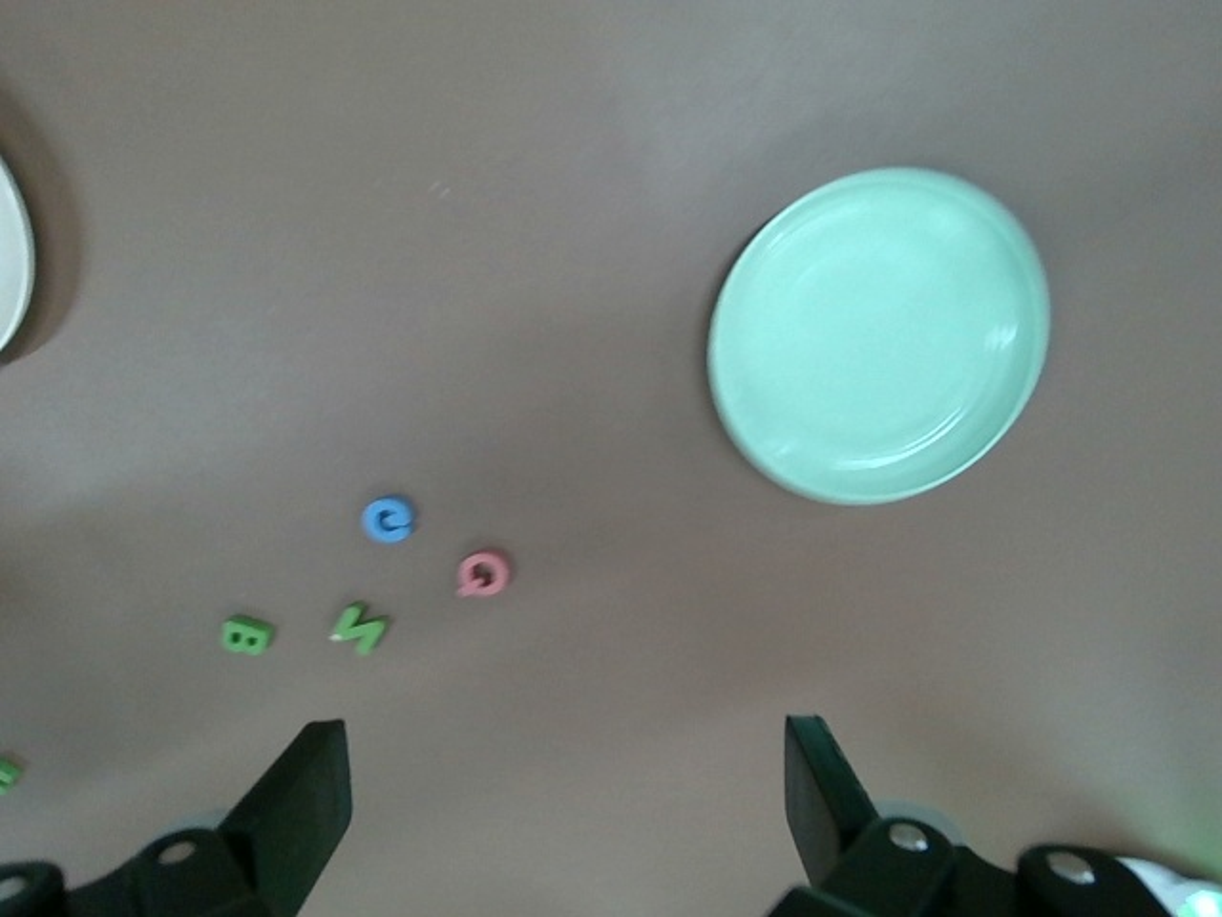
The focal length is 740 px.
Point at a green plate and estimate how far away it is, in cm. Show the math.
Pixel: (881, 333)
Edges: (732, 434), (1027, 237)
Apparent span = √((1027 - 732)² + (434 - 237)²) = 355 px
True span ≈ 20.2 cm
Distance = focal length × true span / apparent span = 740 × 20.2 / 355 = 42.1 cm
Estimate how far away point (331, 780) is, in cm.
14.1
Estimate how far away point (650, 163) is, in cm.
43.7
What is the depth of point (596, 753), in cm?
56.6
